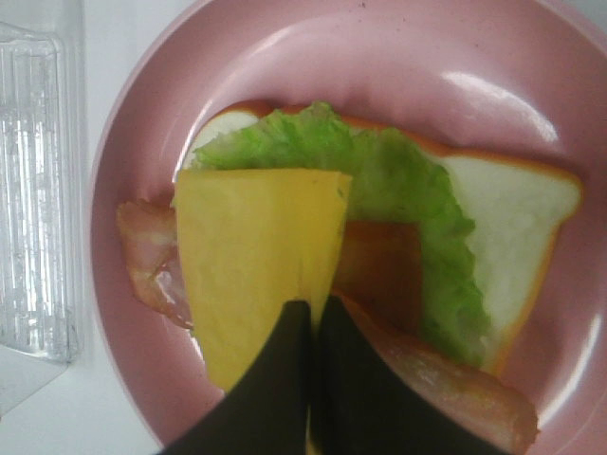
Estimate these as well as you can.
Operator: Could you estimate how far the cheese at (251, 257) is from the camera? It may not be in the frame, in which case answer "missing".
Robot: about 13.9 cm
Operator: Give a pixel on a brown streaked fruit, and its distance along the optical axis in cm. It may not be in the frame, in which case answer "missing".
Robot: missing
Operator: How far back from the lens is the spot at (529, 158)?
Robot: about 14.1 cm
